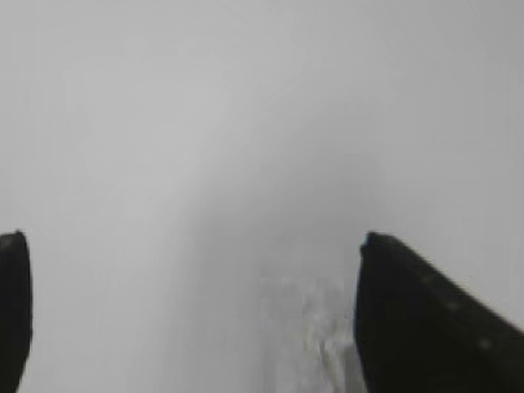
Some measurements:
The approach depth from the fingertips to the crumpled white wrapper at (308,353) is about 19.2cm.
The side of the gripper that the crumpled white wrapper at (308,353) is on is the right.
